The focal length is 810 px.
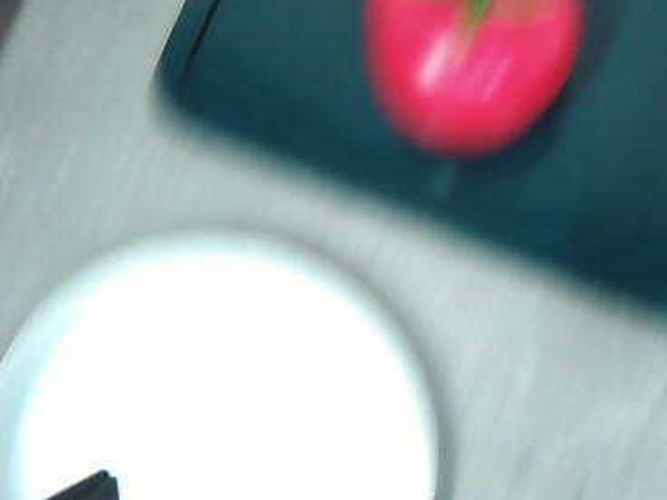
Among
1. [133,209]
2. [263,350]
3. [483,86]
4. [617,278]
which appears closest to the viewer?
[483,86]

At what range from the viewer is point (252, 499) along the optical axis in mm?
334

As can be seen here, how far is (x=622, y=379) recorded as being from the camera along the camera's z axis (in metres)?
0.316

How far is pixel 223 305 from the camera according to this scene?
1.145 ft

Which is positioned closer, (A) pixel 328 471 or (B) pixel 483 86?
(B) pixel 483 86

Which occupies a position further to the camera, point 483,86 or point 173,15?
point 173,15

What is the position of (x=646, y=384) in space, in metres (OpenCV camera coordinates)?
(0.125, 0.054, 0.314)

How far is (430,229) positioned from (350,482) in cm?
10.9

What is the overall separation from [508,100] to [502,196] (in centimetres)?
5.6

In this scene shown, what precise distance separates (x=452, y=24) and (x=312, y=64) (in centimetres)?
9.2

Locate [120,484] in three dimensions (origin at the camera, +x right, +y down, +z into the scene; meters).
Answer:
(-0.087, 0.097, 0.345)

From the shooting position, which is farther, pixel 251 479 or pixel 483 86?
pixel 251 479

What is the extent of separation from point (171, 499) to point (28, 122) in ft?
0.583

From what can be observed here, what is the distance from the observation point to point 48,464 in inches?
13.84

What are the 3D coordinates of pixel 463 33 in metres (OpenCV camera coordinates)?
(0.044, -0.074, 0.281)

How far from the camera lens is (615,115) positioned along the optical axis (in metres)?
0.330

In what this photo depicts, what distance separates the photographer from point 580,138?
33.1 cm

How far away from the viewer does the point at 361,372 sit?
0.332 m

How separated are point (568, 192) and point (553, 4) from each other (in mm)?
79

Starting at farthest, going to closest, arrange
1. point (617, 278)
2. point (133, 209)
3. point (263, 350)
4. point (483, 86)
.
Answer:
point (133, 209), point (263, 350), point (617, 278), point (483, 86)

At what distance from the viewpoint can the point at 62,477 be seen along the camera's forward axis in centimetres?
35.0

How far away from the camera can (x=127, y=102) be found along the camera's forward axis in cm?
37.6

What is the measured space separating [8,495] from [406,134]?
222mm
